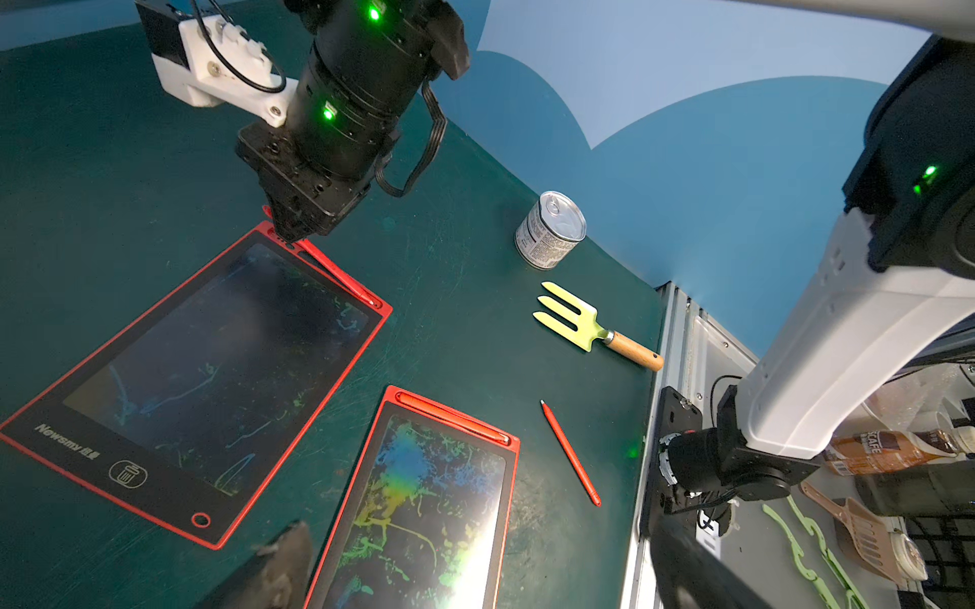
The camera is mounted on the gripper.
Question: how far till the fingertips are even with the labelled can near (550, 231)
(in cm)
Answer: 35.4

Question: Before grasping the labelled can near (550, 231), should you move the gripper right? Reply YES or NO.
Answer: YES

